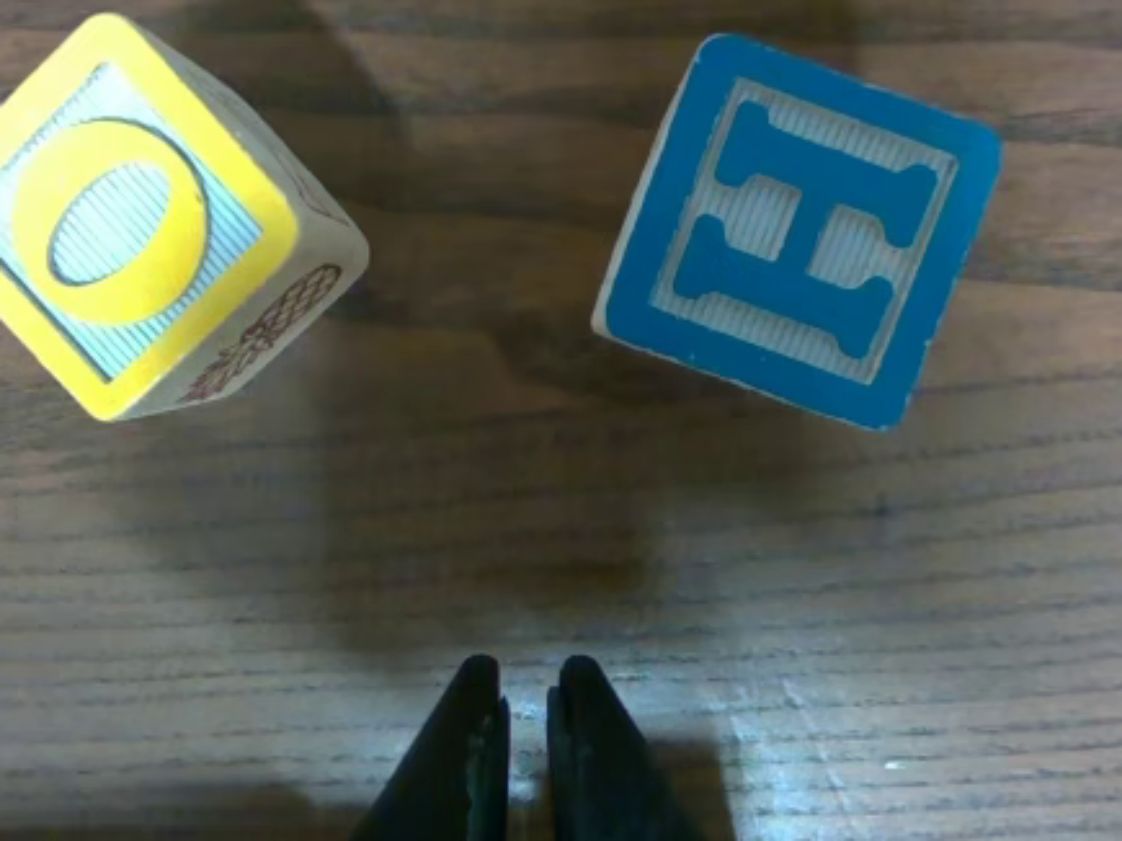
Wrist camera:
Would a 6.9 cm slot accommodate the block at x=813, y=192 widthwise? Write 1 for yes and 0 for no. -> 1
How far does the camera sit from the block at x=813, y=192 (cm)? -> 7.8 cm
